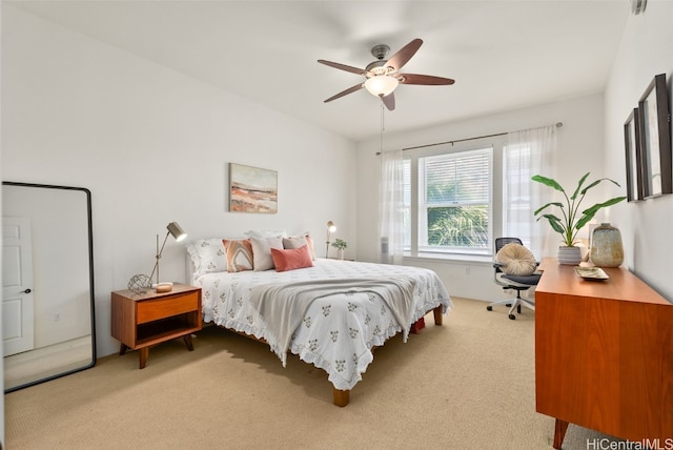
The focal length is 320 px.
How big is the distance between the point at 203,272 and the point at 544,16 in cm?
365

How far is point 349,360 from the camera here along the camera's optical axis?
202 centimetres

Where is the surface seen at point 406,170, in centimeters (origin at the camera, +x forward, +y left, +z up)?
(536, -117, 91)

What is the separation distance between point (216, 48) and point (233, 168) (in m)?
1.30

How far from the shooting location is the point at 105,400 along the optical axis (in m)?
2.12

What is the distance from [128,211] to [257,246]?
1219 mm

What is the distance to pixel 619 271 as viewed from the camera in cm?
210

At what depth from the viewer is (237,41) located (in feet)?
8.98

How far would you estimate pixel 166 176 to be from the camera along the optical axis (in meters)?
3.19

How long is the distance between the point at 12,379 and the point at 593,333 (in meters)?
3.55

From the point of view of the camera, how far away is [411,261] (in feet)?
17.4

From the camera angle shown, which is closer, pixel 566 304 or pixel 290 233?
pixel 566 304

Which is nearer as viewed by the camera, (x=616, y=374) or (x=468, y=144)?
(x=616, y=374)

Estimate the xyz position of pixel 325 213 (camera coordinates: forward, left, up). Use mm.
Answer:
(5230, 180, 180)

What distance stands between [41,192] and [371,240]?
4.42m

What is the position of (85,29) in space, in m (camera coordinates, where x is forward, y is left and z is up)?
(2.60, 2.03, 1.58)

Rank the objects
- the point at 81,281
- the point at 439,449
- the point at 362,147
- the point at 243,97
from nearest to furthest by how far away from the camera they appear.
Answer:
the point at 439,449 < the point at 81,281 < the point at 243,97 < the point at 362,147

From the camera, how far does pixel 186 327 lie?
2939 millimetres

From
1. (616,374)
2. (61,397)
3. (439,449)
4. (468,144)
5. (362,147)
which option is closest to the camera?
(616,374)

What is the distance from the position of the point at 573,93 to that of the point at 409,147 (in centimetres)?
220

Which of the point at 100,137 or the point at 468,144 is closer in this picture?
the point at 100,137

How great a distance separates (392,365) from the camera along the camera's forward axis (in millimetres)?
2609

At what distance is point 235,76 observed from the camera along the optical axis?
337cm
